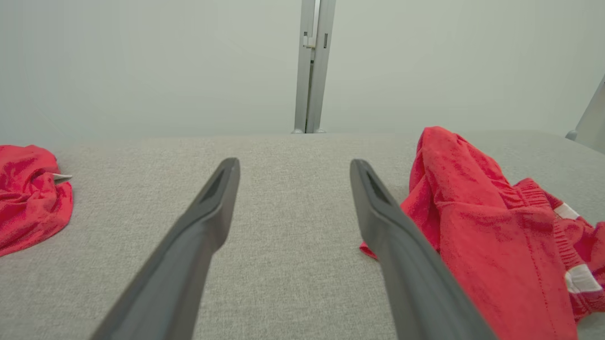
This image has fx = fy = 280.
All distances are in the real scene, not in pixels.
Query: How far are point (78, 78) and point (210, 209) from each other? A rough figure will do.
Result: 772 millimetres
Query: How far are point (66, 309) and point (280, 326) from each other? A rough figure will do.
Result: 158 millimetres
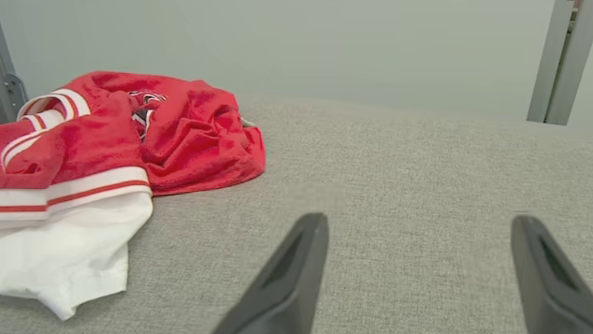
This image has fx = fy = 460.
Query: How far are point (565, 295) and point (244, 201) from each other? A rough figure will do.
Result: 283 millimetres
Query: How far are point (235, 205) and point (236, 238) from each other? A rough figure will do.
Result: 38 millimetres
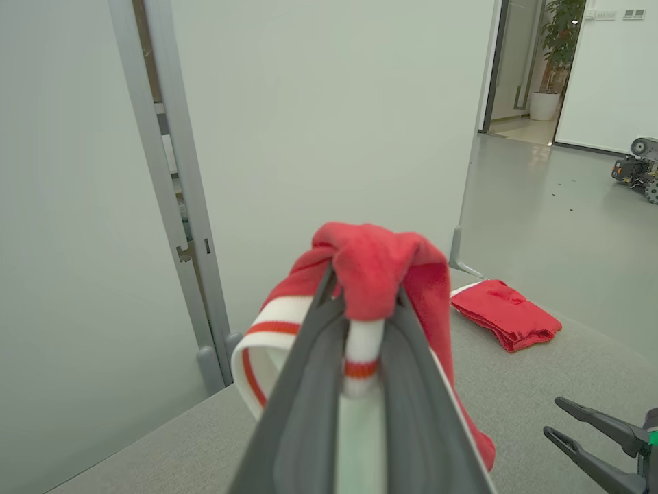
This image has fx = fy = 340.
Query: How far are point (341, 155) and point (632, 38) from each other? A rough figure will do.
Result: 3971 millimetres
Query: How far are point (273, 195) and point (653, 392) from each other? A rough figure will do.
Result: 789 millimetres
